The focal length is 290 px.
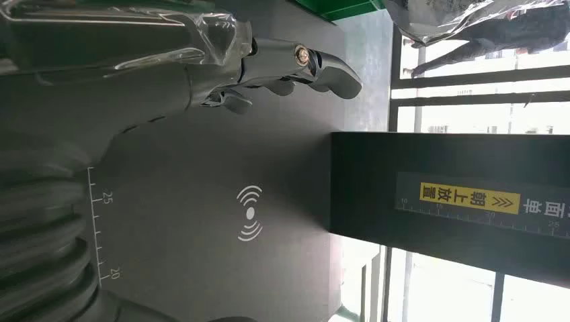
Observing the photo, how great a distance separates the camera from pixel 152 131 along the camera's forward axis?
0.19 metres

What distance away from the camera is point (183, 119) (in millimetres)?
212
